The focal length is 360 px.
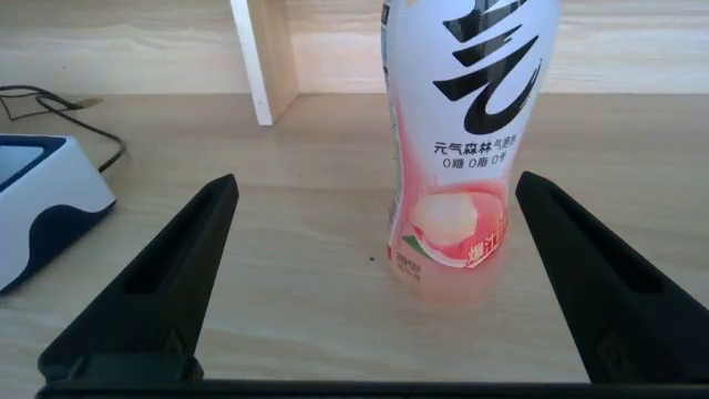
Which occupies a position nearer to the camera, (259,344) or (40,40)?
(259,344)

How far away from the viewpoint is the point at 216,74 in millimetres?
505

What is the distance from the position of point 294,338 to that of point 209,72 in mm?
434

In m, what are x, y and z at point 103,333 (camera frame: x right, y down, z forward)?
(-0.045, 0.024, 0.065)

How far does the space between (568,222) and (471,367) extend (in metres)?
0.110

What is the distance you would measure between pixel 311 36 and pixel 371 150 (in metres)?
0.184

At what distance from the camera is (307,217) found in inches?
10.89

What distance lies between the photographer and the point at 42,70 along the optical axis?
56.6 centimetres

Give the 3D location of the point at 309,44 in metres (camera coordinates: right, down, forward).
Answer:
(-0.055, -0.188, 0.443)

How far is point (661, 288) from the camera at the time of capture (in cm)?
7.6

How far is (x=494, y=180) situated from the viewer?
0.157m

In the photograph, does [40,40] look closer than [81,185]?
No

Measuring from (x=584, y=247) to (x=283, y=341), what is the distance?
156mm

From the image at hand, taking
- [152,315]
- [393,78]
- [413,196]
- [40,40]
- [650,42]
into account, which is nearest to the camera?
[152,315]

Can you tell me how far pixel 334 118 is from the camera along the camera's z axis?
41.7 cm

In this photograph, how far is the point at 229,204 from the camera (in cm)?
11.2

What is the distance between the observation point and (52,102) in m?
0.545

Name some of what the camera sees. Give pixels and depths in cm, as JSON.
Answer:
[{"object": "label", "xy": [476, 100], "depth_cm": 12.7}]
